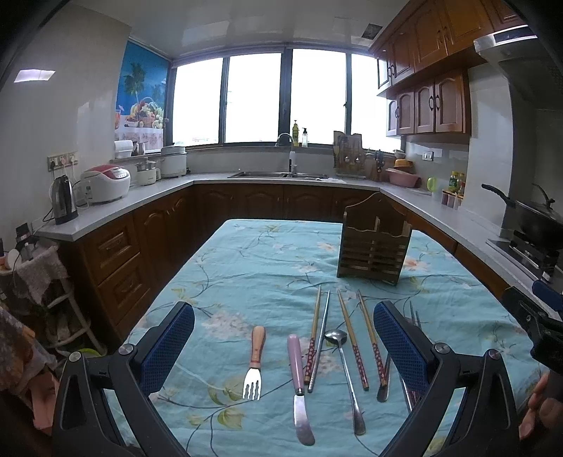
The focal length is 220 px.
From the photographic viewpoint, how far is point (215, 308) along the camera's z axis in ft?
0.993

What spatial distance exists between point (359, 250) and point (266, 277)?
0.554ft

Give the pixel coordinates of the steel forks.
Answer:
(413, 318)

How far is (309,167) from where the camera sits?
1.895 meters

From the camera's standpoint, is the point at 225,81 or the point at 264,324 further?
the point at 225,81

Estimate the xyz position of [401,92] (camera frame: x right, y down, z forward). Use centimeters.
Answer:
(104.6, -130.6, 149.7)

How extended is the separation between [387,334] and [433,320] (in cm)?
26.7

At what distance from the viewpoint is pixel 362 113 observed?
1.779 metres

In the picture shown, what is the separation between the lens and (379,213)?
1.255 feet

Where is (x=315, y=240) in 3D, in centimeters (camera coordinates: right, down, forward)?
(7.6, 0.8, 56.7)

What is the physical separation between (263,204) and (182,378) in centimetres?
134.6

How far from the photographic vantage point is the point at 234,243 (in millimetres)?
533

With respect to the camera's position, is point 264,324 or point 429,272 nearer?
point 264,324

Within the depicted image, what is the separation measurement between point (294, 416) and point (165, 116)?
7.903 ft

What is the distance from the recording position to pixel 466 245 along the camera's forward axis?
0.591 m

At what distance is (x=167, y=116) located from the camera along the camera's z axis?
1.765 metres

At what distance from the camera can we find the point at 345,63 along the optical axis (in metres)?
1.624

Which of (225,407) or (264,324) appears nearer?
(225,407)
